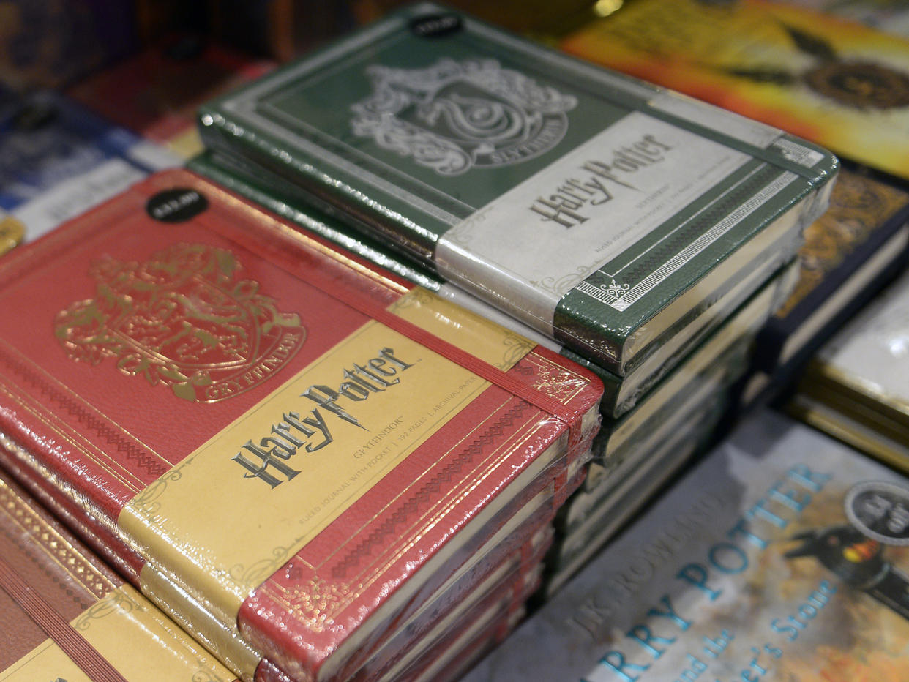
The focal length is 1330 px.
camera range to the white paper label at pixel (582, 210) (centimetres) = 43.3
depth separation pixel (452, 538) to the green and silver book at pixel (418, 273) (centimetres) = 6.7
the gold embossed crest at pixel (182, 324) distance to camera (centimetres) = 43.2
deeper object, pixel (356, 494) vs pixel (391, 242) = pixel (391, 242)
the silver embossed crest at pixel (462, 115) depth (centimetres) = 48.3
